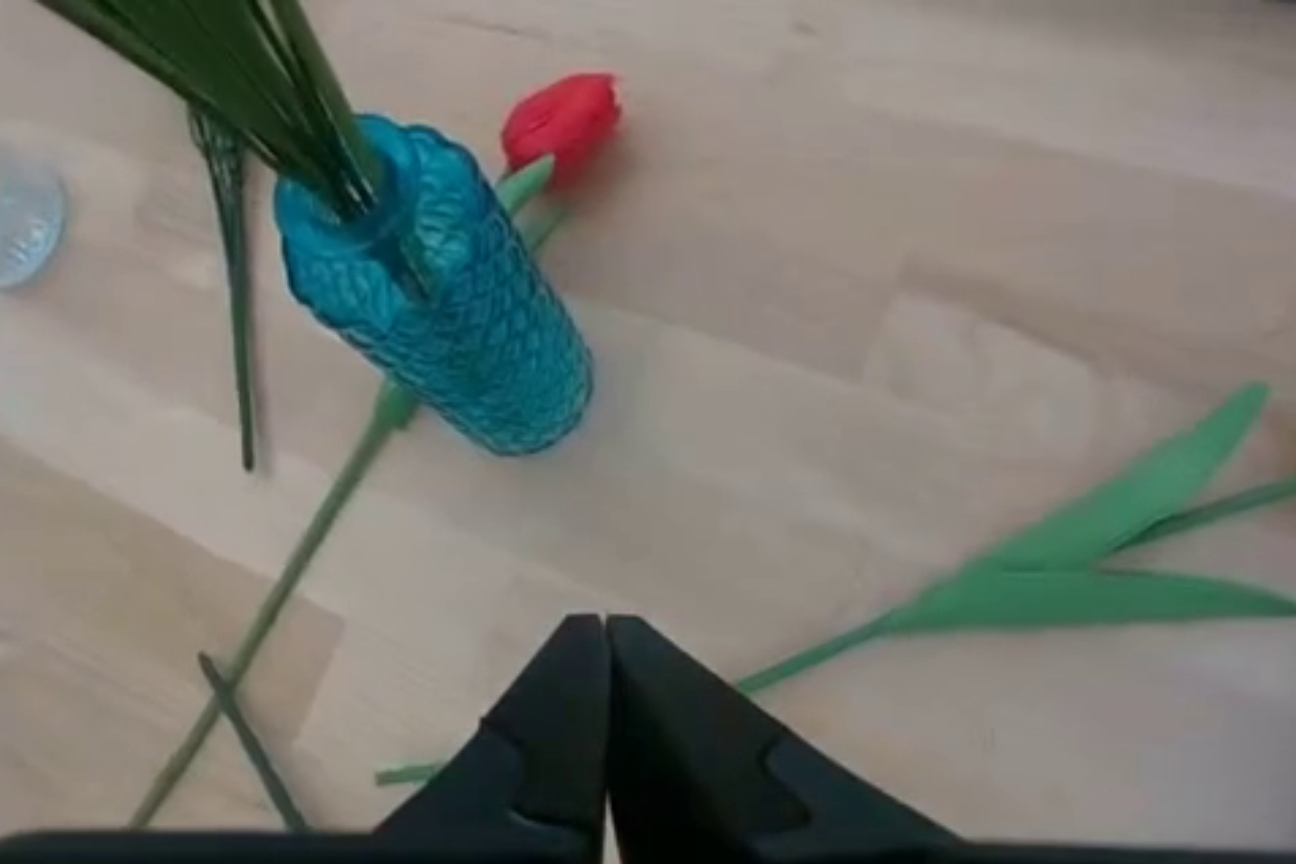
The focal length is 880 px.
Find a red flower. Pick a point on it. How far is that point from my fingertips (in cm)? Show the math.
Where the fingertips would meet: at (609, 642), depth ≈ 10.9 cm
Red flower: at (561, 123), depth ≈ 29.9 cm
Forward = object depth − fingertip depth = 29.9 − 10.9 = 19.0 cm
Right of the fingertips ≈ 0.2 cm
Down from the fingertips ≈ -14.5 cm
Straight-line distance = √(forward² + right² + down²) = √(19.0² + 0.2² + (-14.5)²) = 23.9 cm
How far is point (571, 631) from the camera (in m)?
0.097
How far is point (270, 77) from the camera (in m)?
0.157
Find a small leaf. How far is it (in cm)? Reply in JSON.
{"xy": [990, 599], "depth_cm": 25.1}
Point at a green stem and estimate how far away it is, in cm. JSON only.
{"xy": [392, 411], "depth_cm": 31.9}
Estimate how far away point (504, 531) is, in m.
0.301
